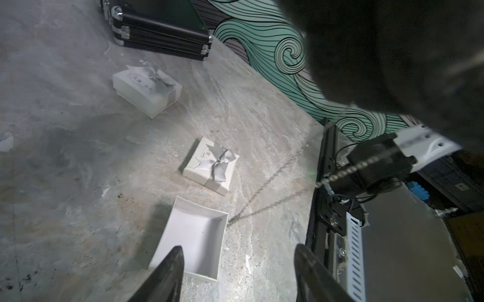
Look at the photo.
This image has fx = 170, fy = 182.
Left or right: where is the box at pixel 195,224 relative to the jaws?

left

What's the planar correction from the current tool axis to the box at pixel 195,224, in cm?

left by 5.8cm and down by 9.6cm

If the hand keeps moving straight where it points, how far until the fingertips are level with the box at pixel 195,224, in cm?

roughly 10.3cm

